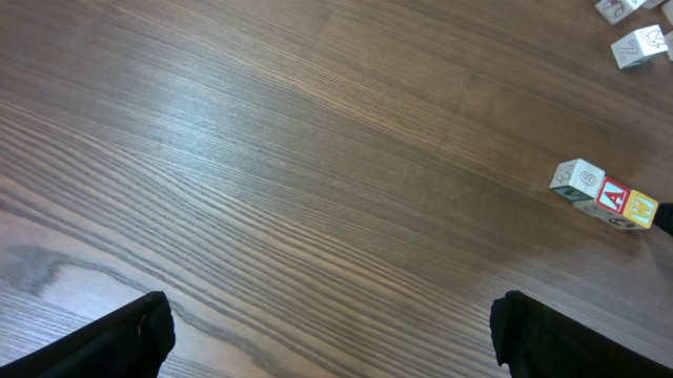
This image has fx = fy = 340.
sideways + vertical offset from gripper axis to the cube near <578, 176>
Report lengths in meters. Right by 0.234 meters, down by 0.060 meters.
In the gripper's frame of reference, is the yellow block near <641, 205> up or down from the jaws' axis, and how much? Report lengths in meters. Down by 0.086 meters.
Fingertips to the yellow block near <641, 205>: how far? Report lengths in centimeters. 37.8 centimeters.
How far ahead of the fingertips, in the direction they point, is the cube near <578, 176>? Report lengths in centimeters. 22.9 centimeters.
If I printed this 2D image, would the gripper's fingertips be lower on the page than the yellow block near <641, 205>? Yes.
